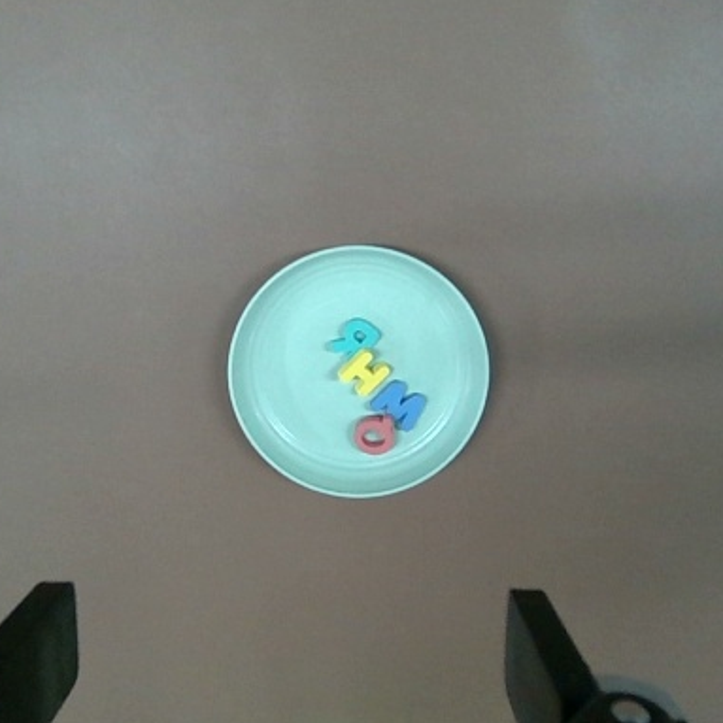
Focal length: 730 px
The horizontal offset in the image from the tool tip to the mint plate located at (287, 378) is 0.032m to the left.
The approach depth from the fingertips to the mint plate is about 0.423m.
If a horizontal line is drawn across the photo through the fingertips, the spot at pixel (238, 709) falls below it.
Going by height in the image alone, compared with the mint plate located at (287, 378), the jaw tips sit lower.
